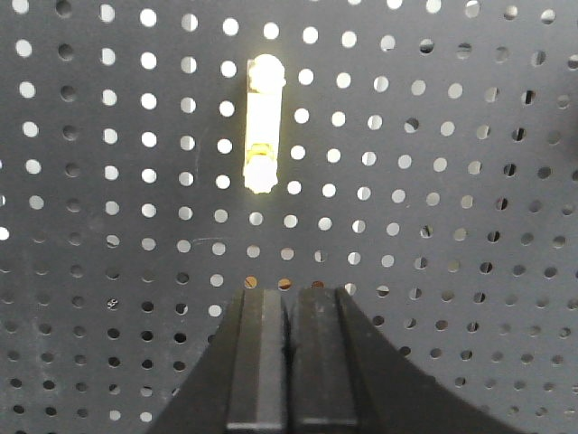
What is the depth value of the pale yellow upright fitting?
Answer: approx. 17.8 cm
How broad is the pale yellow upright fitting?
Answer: approx. 1.4 cm
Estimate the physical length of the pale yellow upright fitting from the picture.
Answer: approx. 5.5 cm
